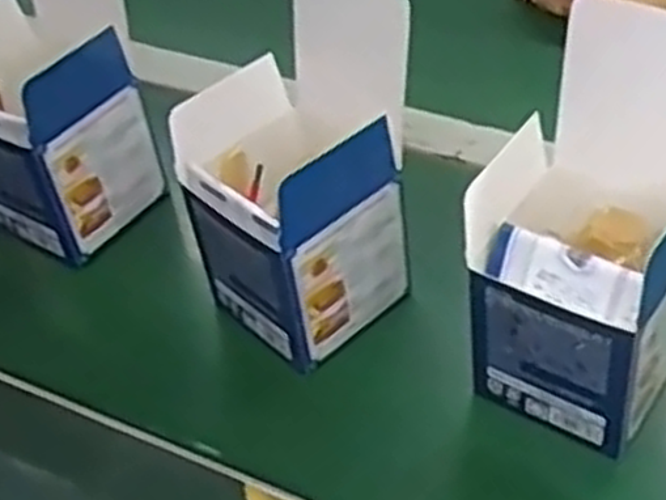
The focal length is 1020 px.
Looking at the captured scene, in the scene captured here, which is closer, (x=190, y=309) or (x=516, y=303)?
(x=516, y=303)

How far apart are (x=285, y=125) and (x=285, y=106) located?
2.4 centimetres

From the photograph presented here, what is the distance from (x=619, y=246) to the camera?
17.70 inches

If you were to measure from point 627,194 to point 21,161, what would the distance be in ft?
1.086

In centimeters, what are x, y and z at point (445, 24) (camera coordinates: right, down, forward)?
(10.8, -21.7, 97.6)

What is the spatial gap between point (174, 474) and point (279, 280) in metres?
0.107

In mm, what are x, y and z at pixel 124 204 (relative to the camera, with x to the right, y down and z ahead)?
(-125, -27, 627)

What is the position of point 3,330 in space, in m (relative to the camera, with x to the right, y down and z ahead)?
(-0.239, 0.058, 0.761)

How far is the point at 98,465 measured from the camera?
51.8cm

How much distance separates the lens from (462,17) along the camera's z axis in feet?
3.194

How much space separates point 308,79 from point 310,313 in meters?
0.130

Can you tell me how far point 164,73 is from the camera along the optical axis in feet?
2.410

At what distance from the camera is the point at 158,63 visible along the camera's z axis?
2.387ft

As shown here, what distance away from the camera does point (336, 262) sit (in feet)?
1.681

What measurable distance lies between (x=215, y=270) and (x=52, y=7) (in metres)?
0.186

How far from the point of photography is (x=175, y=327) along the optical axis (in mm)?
774

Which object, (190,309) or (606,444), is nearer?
(606,444)

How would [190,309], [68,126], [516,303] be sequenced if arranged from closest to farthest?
[516,303], [68,126], [190,309]

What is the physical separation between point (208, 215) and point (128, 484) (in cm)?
13.9

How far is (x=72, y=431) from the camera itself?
1.724 ft

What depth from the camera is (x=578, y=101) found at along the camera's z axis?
18.69 inches

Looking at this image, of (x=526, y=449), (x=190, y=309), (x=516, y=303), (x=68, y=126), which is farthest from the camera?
(x=190, y=309)

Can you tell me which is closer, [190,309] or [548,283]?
[548,283]
